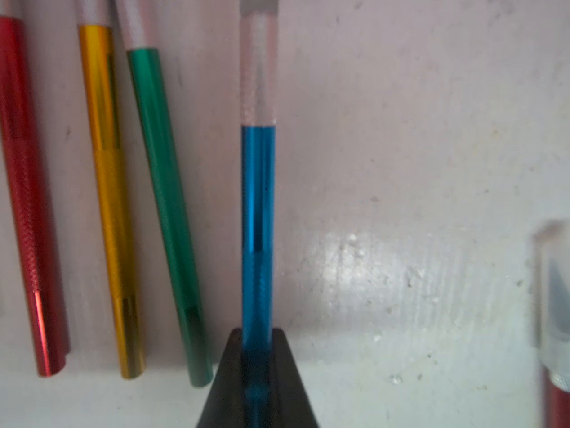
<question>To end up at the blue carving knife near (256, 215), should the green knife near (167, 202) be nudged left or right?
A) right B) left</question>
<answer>A) right</answer>
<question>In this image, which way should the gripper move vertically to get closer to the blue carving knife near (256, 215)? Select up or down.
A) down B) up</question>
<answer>B) up</answer>
